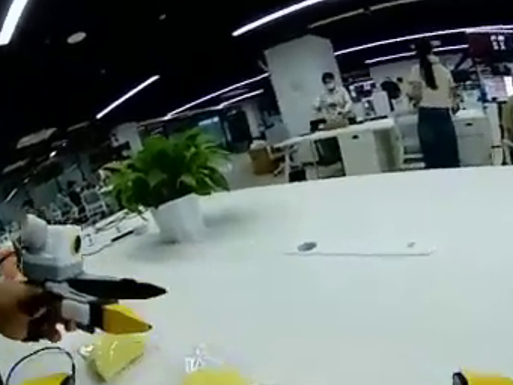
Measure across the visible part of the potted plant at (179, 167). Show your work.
Real size ≈ 26.7 cm
Endpoints: (148, 208), (205, 136)
Size in pixels = √((205 − 148)² + (208 − 136)²) = 92 px
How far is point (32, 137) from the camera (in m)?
4.248
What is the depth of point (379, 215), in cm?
69.9
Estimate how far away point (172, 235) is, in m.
0.914
